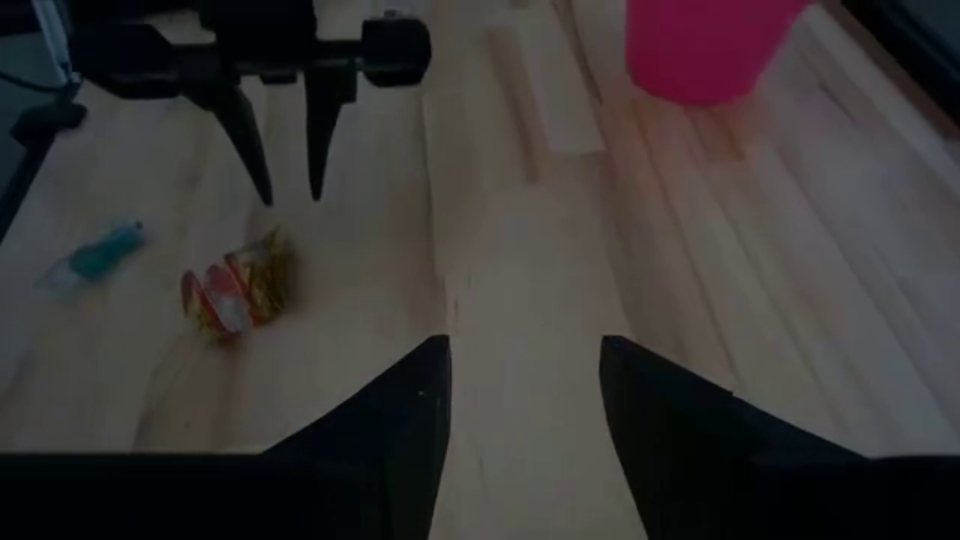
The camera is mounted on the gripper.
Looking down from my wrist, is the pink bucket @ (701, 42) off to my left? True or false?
false
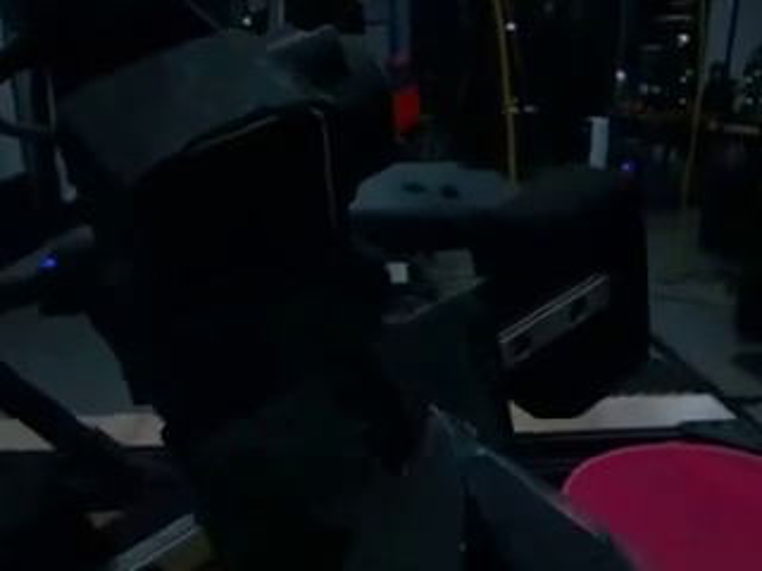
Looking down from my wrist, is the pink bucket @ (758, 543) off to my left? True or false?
false
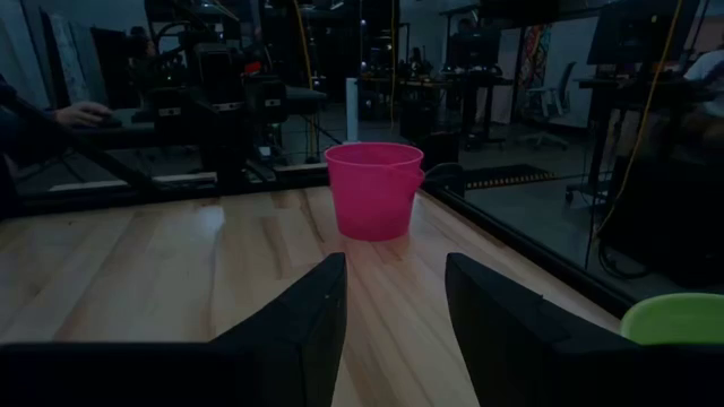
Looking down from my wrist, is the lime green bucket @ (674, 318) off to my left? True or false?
false
